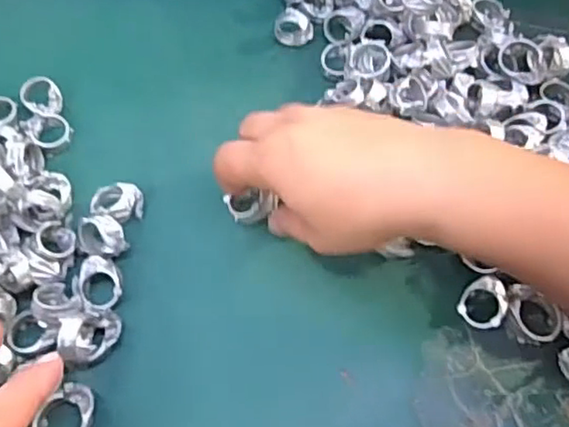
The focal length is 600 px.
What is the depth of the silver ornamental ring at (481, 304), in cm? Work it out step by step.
Endpoints: (484, 274), (484, 330)
Real size: about 3.0 cm
Apparent size = 330 - 274 = 56 px
Distance from the camera = focal length * real size / apparent size = 600 * 3.0 / 56 = 32.1 cm
